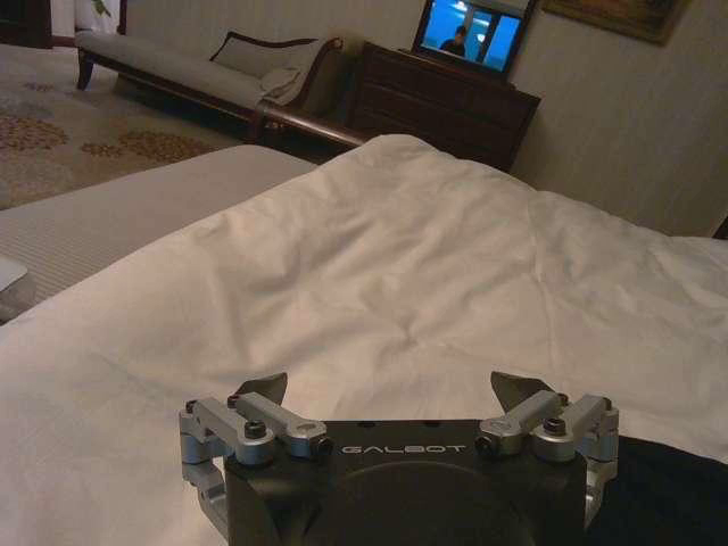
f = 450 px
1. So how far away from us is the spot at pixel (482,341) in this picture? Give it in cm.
52.8 cm.
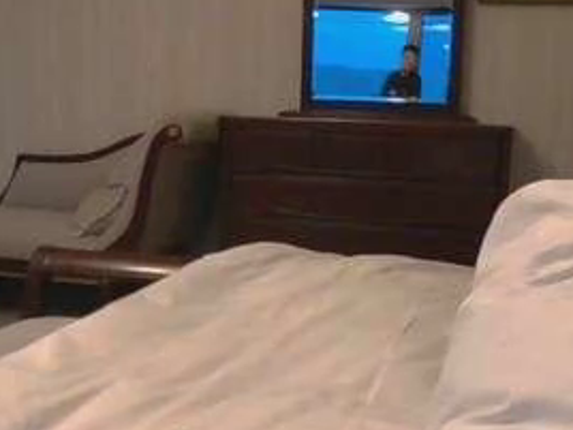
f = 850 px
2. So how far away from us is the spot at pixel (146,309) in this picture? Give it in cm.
132.6 cm.
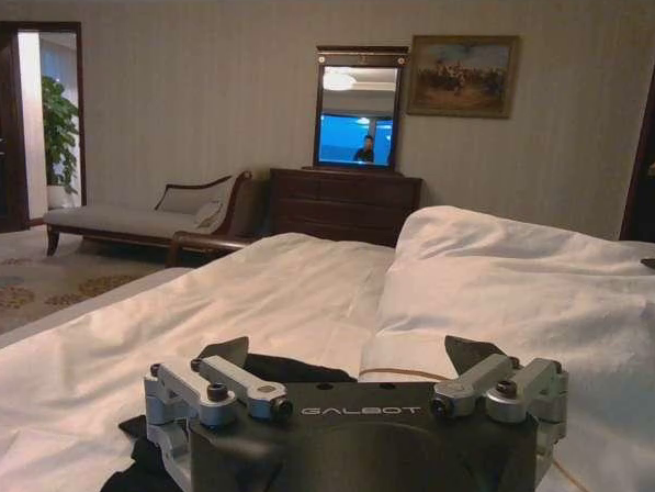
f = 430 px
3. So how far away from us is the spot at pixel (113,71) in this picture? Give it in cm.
400.7 cm.
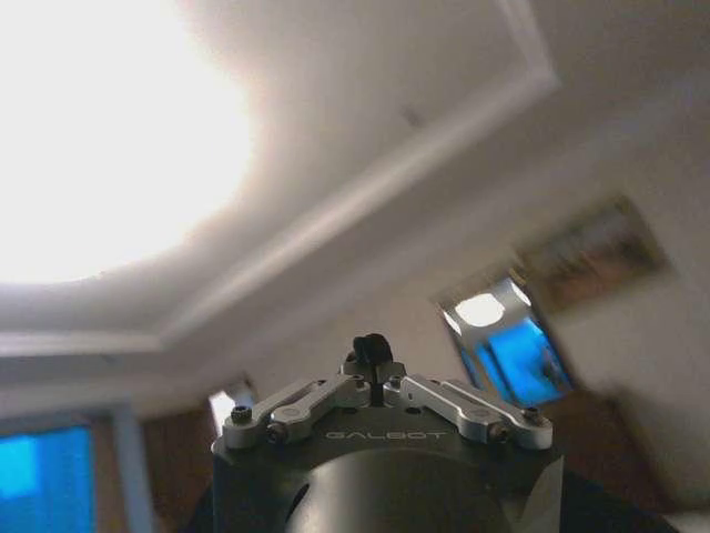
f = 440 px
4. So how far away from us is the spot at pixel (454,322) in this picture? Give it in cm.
315.8 cm.
